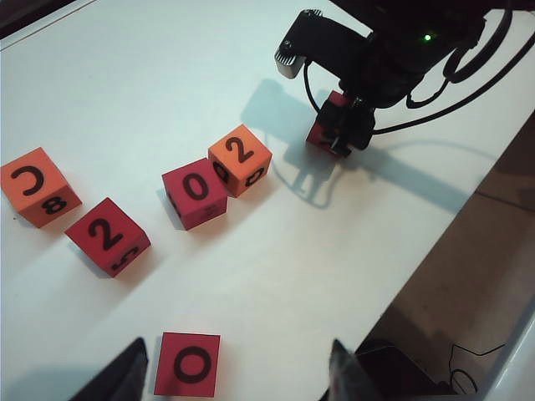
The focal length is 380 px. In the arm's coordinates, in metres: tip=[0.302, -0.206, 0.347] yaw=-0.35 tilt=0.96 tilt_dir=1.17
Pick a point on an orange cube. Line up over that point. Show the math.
Orange cube: pixel (36, 187)
Going straight down, the gripper lands at: (235, 376)
Error right in the picture: about -0.200 m
Error up in the picture: about 0.158 m
Picture right, in the arm's axes = (cos(yaw), sin(yaw)) = (cos(-0.35), sin(-0.35)) = (0.939, -0.343)
Picture up, in the arm's axes = (-sin(yaw), cos(yaw)) = (0.343, 0.939)
Move = error right * picture right + error up * picture up = -0.200 * (0.939, -0.343) + 0.158 * (0.343, 0.939) = (-0.134, 0.217) m
Target = tip + move = (0.302, -0.206) + (-0.134, 0.217) = (0.168, 0.011) m
Length of the move = sqrt((-0.134)^2 + 0.217^2) = 0.255 m
Lined up before the move (within 0.02 m)? 0.255 >= 0.02, so no
